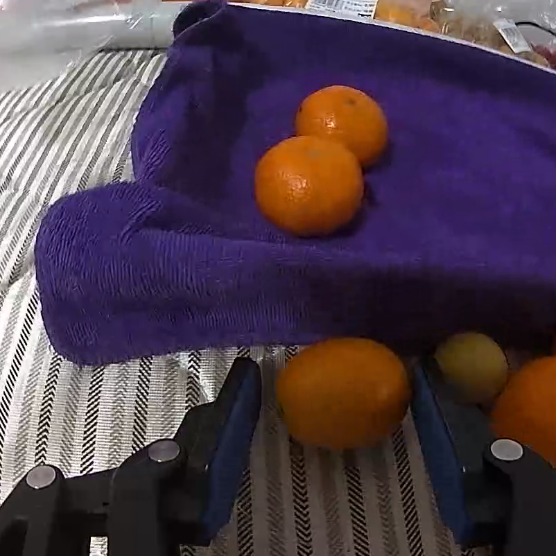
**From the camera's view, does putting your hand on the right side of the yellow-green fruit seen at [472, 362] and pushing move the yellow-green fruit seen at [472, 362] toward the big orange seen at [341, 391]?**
yes

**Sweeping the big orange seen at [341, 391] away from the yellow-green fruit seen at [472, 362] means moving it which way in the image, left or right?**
left

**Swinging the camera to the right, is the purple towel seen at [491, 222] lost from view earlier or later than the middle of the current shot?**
later

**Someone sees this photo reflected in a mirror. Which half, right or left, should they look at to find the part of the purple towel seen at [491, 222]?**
left

